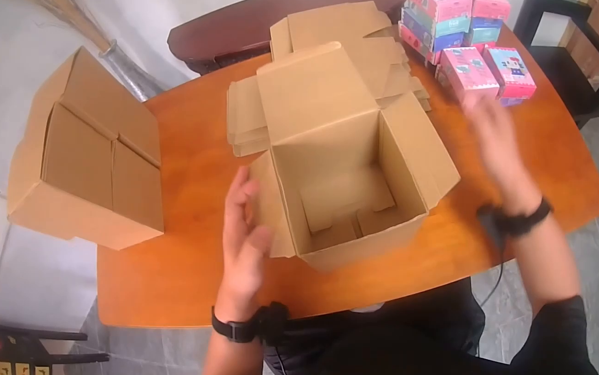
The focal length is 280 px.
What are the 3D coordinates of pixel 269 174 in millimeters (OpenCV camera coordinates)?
(-37, -17, 353)

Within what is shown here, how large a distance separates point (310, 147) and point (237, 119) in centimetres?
25.2

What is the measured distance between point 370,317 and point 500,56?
0.612 meters

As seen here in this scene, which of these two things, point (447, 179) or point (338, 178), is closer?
point (447, 179)

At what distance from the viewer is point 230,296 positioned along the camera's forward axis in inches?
12.68

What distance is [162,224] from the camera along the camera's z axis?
1.754 ft

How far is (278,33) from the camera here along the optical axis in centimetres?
59.8

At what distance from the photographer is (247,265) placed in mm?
307

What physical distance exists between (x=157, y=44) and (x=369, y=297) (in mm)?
1063

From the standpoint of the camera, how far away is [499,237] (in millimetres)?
329

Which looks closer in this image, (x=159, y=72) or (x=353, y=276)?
(x=353, y=276)

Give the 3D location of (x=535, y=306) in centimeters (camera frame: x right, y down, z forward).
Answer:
(33.7, 17.3, 27.1)

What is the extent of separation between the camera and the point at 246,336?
0.341 metres

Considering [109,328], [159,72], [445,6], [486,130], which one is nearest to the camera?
[486,130]

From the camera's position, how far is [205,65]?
2.376ft

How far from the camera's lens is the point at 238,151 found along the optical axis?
54.7cm

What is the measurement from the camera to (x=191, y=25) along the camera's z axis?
2.462ft

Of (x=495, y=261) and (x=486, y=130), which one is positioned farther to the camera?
(x=495, y=261)

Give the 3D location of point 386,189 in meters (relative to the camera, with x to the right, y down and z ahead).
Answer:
(0.144, 0.004, 0.453)

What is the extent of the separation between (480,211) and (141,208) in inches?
22.64

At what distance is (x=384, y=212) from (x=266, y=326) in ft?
0.833

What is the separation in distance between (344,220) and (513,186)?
0.264 m

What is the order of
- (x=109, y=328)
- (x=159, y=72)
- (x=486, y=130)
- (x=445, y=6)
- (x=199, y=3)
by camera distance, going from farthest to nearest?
(x=109, y=328)
(x=159, y=72)
(x=199, y=3)
(x=445, y=6)
(x=486, y=130)
